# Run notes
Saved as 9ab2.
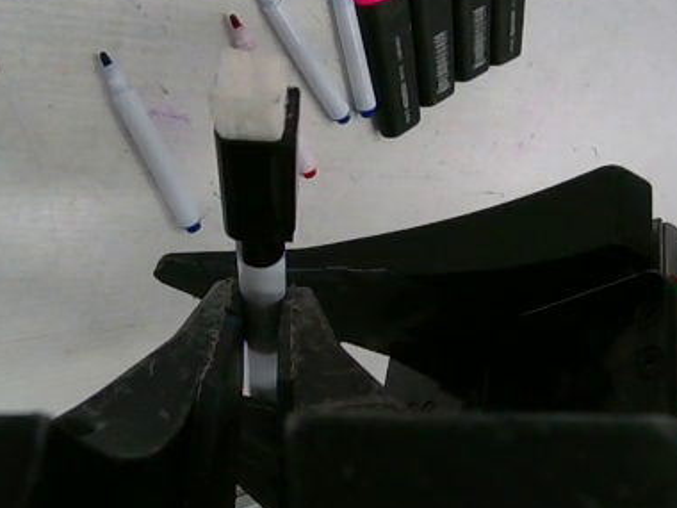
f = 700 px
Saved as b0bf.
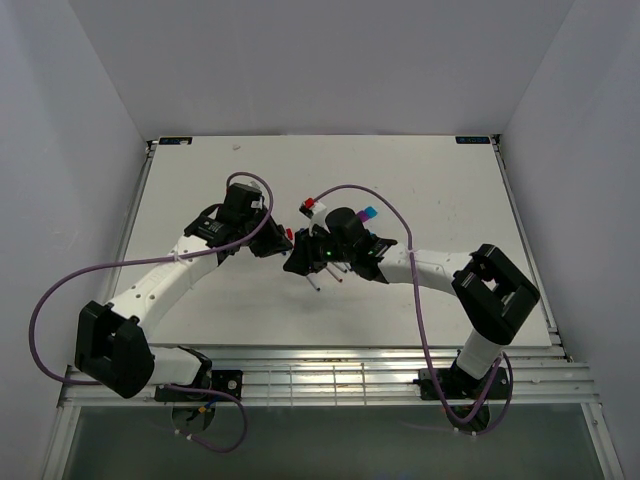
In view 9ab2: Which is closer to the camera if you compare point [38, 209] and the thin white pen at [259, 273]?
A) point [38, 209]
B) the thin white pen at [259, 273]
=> B)
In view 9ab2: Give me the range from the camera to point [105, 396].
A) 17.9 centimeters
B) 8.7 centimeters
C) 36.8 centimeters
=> B)
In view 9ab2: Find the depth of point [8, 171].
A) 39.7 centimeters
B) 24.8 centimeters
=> B)
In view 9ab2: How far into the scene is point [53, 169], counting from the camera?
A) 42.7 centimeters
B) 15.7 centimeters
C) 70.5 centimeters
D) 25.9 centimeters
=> D)
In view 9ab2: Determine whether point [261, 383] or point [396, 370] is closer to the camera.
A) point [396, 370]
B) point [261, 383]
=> B)
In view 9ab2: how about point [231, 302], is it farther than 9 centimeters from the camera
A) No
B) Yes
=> B)
